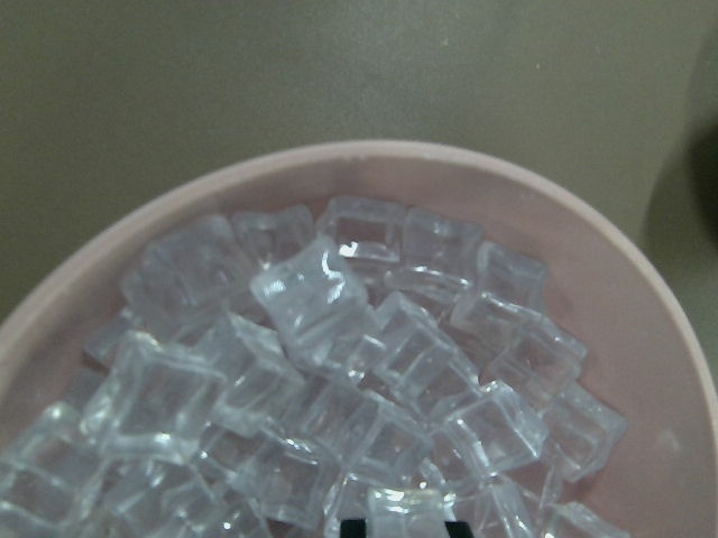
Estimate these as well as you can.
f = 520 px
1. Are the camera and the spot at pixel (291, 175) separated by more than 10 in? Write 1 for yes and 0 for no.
0
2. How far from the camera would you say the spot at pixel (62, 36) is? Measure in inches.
Roughly 7 in.
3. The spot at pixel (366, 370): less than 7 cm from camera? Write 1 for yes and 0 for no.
0
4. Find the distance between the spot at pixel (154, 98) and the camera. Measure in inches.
The camera is 8 in from the spot at pixel (154, 98).
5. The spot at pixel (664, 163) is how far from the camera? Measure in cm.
About 26 cm.
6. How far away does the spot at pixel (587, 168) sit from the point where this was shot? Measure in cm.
Its depth is about 25 cm.
